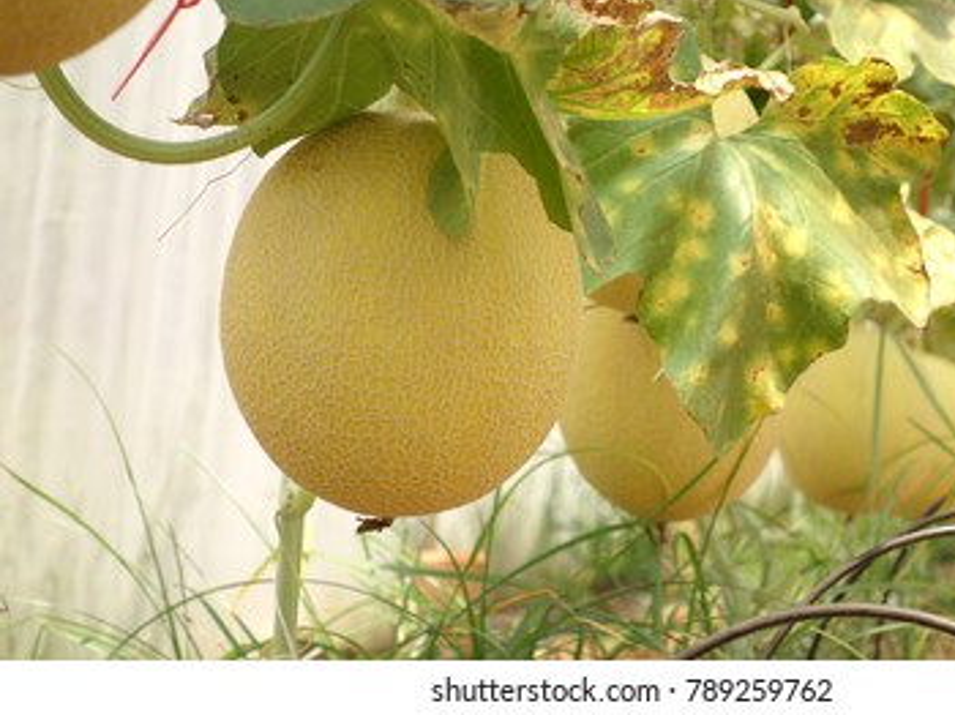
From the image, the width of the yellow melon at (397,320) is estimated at 14 cm.
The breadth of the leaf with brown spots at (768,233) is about 15 cm.
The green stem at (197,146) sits 102 cm from the camera.
